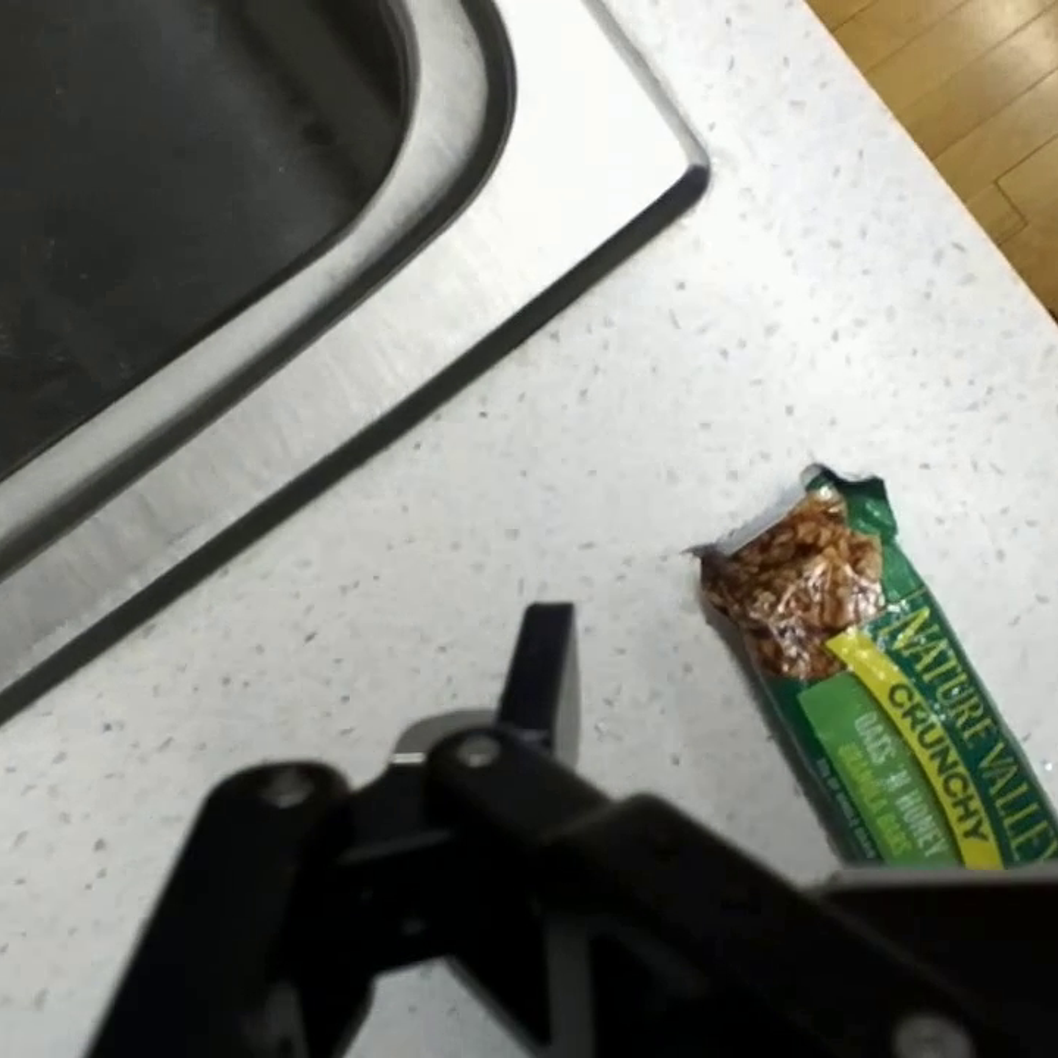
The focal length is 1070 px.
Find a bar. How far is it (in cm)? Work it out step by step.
Pixel: (810, 589)
Edge pixels: (789, 744), (967, 650)
Size in pixels = √((967 - 789)² + (744 - 650)²) = 201 px
Real size ≈ 4.3 cm
Depth = focal length · real size / size in pixels = 1070 · 4.3 / 201 = 22.9 cm
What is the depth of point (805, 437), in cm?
25.5
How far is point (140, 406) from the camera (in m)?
0.27
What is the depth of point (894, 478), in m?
0.25
